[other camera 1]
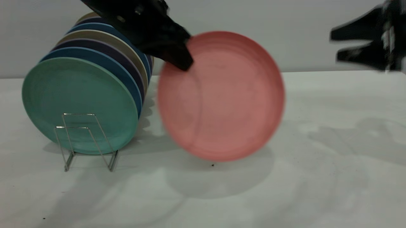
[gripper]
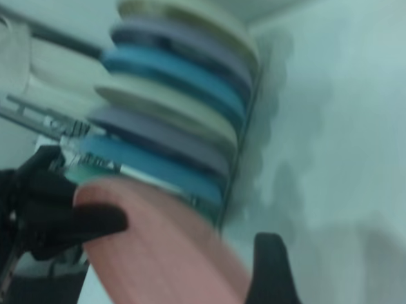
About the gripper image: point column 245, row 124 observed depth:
54.9 cm.
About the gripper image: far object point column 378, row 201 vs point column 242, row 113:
Point column 242, row 113.
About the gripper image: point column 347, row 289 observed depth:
36.2 cm.
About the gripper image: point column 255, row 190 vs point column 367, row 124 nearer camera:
Point column 367, row 124.
